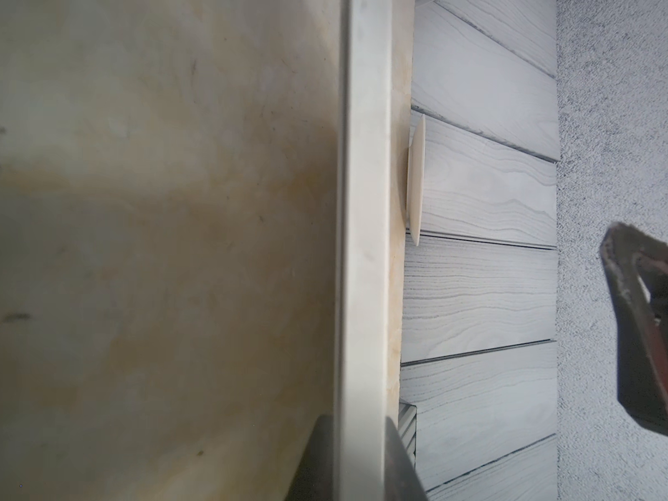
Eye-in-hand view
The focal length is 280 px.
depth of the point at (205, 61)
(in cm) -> around 11.8 cm
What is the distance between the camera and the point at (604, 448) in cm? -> around 36.0 cm
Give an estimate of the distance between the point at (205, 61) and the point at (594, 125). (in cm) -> around 52.7 cm
